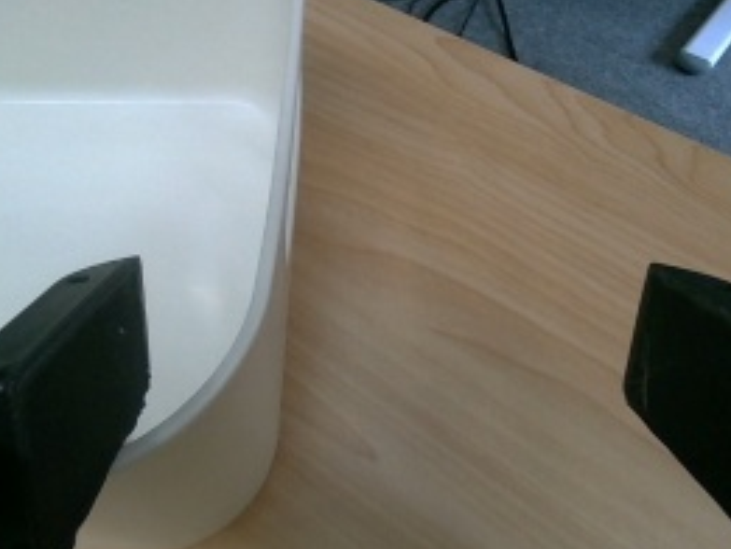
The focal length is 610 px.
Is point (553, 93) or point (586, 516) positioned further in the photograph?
point (553, 93)

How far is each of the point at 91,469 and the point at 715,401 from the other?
8.0 centimetres

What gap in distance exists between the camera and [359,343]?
201mm

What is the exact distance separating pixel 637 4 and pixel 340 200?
1.45 metres

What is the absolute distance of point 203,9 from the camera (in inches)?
9.16

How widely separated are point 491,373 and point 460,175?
86 mm

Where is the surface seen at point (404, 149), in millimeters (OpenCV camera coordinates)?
(16, -51, 252)

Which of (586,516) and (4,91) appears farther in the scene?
(4,91)

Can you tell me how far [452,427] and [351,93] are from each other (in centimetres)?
15.5

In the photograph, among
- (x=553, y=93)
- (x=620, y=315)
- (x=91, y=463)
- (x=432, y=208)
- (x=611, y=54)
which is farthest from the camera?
(x=611, y=54)

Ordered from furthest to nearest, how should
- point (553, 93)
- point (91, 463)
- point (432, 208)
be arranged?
1. point (553, 93)
2. point (432, 208)
3. point (91, 463)

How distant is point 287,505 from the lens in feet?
0.56

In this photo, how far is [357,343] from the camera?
0.20 meters

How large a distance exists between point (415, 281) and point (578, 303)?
2.20 inches

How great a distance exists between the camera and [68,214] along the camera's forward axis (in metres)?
0.22

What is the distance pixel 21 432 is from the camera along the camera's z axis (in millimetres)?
61

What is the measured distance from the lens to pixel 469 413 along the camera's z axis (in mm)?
189

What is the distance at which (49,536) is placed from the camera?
0.07 meters

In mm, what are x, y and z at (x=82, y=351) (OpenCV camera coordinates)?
(-35, 10, 73)

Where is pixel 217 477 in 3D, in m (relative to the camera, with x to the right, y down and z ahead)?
(-0.030, 0.041, 0.121)

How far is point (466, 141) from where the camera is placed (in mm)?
257

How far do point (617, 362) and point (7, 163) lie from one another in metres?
0.24

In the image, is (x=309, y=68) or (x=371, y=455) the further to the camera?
(x=309, y=68)
